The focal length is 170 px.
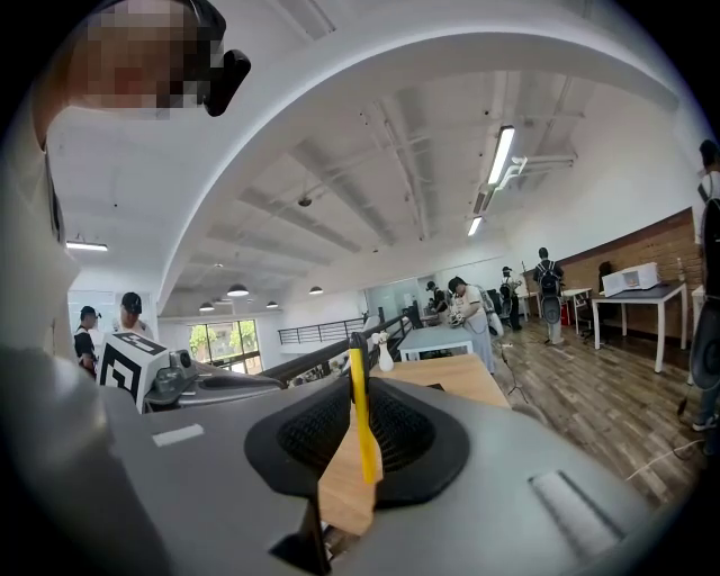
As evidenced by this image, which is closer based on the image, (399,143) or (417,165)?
(399,143)

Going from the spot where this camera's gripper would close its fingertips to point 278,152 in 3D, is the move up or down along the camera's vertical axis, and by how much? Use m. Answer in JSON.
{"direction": "up", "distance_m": 0.848}

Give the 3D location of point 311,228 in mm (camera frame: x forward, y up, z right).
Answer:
(4206, 1610, -1249)

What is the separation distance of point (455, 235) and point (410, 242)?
5.220 feet

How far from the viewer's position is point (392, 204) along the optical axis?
3.768 metres

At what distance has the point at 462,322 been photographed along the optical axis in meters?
2.191

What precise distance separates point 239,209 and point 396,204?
3527mm

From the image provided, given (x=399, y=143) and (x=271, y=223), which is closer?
(x=399, y=143)

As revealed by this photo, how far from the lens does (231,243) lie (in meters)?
3.729

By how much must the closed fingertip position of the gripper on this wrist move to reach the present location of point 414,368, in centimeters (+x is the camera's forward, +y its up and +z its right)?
(104.2, -51.6, 41.3)

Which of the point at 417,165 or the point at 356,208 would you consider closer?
the point at 417,165

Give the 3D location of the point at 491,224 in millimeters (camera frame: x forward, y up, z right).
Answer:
(4507, 2151, 4282)

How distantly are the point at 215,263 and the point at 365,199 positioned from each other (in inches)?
182.46

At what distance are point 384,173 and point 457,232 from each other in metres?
3.748

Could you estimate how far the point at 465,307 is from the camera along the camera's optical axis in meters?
2.143

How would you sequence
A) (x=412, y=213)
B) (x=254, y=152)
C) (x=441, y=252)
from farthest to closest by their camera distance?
(x=441, y=252), (x=412, y=213), (x=254, y=152)

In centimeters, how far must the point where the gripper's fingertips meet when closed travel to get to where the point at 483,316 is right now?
259.6

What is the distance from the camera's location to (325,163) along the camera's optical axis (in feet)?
7.787

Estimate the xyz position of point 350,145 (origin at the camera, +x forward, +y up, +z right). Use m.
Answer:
(2.084, 2.162, -0.127)

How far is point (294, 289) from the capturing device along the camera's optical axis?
6648mm

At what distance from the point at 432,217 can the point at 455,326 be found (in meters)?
3.490

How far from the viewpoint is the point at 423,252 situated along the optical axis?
18.879 ft

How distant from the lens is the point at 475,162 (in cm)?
229.6

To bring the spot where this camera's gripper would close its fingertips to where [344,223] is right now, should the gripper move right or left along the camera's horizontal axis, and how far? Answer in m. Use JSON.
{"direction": "left", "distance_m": 0.381}

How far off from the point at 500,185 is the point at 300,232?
462.9 cm

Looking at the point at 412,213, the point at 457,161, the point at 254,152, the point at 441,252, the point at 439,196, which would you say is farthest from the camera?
the point at 441,252

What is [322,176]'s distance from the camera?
254.5cm
